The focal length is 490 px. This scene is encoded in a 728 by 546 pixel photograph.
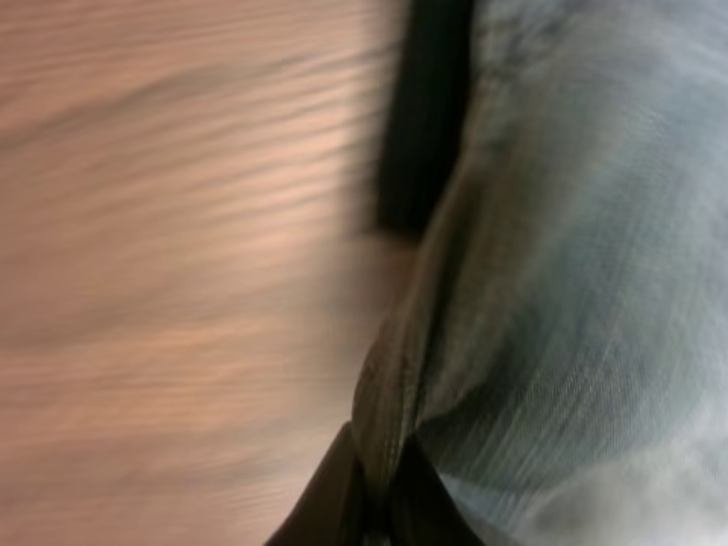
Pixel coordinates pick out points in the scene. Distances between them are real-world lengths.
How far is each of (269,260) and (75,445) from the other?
0.147 meters

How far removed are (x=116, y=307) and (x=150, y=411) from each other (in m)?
0.058

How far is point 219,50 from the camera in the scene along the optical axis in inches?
8.52

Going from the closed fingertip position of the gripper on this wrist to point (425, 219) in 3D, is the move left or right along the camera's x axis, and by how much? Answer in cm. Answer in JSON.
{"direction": "right", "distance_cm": 2.7}

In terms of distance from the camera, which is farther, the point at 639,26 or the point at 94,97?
the point at 94,97

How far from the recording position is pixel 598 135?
20.9 cm

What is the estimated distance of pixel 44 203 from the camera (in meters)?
0.233

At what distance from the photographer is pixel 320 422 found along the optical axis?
256mm

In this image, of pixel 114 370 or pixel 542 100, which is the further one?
pixel 114 370

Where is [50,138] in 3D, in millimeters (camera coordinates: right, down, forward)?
(-143, -61, 227)

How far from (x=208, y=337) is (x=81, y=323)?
6.4 cm

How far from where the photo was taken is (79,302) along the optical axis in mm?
244

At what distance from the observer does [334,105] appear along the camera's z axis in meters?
0.220

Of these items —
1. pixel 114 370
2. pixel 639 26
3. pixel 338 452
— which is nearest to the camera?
pixel 338 452

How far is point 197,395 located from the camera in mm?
254

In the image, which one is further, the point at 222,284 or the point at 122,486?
the point at 122,486

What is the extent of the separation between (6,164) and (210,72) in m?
0.105

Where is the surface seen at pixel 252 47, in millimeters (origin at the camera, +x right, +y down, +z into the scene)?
(-49, -99, 216)

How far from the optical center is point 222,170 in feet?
0.748

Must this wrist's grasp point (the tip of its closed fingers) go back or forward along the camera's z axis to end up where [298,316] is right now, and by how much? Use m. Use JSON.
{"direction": "forward", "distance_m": 0.148}

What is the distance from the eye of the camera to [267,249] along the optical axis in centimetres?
23.6

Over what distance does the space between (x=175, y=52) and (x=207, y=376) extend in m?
0.154

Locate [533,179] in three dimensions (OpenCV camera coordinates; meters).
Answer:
(0.074, -0.041, 0.213)

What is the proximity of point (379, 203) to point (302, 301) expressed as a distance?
0.198 feet

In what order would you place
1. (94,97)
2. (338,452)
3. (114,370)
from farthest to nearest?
(114,370)
(94,97)
(338,452)

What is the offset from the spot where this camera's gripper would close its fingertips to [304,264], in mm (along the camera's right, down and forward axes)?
(-30, -38, 142)

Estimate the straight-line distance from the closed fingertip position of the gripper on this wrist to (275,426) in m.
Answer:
0.175
